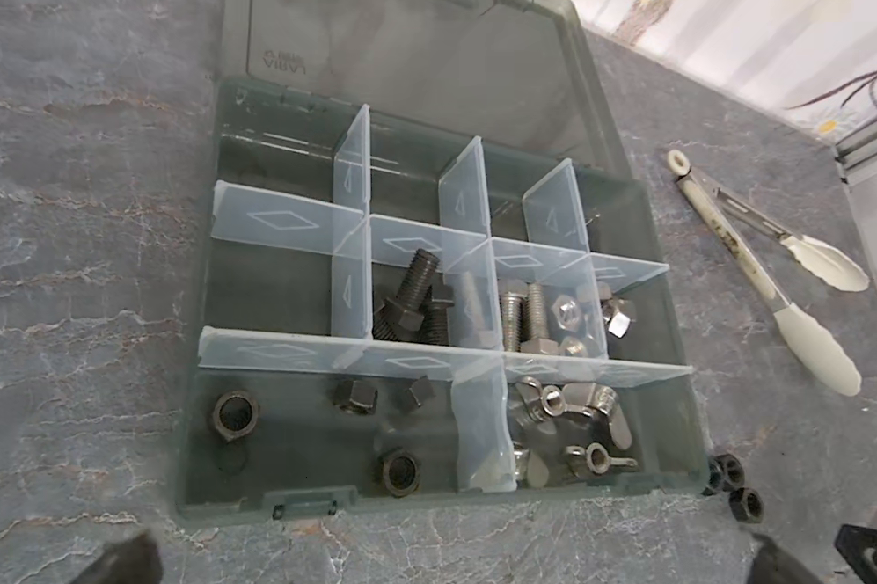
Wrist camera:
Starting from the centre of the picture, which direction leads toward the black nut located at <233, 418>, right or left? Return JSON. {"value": "left"}
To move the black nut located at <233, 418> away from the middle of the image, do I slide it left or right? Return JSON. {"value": "left"}
